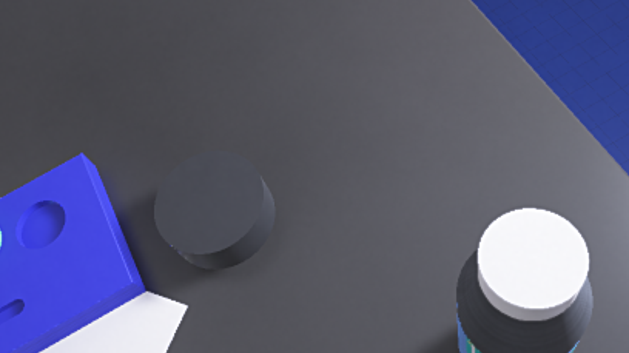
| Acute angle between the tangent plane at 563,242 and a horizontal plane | 0° |
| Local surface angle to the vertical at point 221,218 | 90° |
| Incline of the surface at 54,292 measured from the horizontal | 0° |
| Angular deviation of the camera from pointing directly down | 30° |
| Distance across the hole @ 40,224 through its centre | 3 centimetres |
